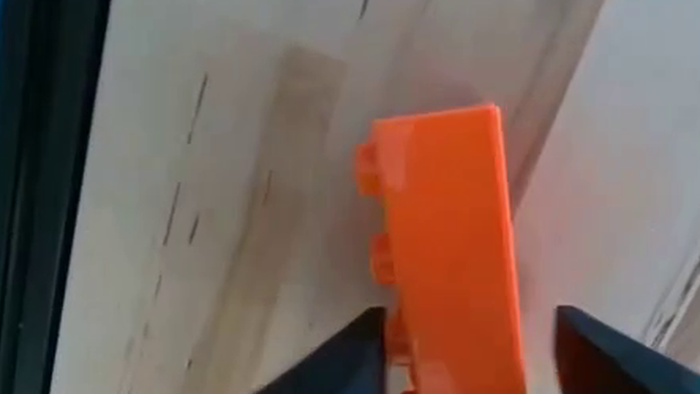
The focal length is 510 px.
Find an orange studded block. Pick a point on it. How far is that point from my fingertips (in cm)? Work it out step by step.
Where the fingertips would meet: pixel (477, 327), depth ~ 10.9 cm
Orange studded block: pixel (430, 165), depth ~ 7.9 cm
Forward = object depth - fingertip depth = 7.9 - 10.9 = -3.0 cm
Right of the fingertips ~ -1.0 cm
Down from the fingertips ~ -3.0 cm
Total distance = sqrt(forward**2 + right**2 + down**2) = sqrt((-3.0)**2 + (-1.0)**2 + (-3.0)**2) = 4.4 cm
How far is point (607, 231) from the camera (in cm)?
11.1
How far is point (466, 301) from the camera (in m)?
0.084
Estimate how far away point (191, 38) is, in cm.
10.7
